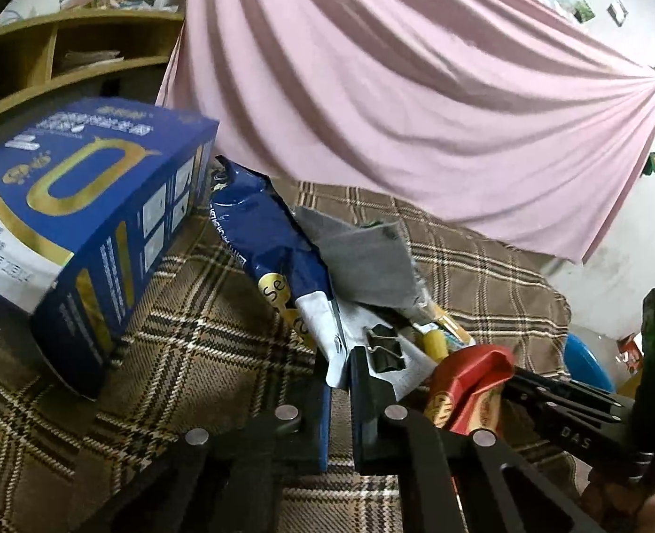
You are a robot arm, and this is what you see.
1. Which has more distance from the camera: point column 314, row 158 or point column 378, row 513?
point column 314, row 158
2. Relative to the camera, is point column 374, row 139 nearer than point column 326, row 65? Yes or no?
No
3. I need to know which of point column 302, row 79 and point column 225, row 147 is farther from the camera.
point column 225, row 147
4. In this photo, does point column 541, row 258 lie less than 47 cm from the point the shot was taken from? Yes or no?
No
5. If you measured straight from point column 378, row 513 to point column 314, row 158 with a ruler, what would you get (cm)? Just the number.
81.7
